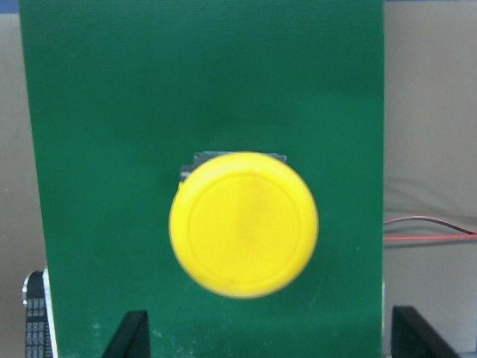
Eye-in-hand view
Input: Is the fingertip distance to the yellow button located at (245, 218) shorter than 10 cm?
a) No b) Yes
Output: b) Yes
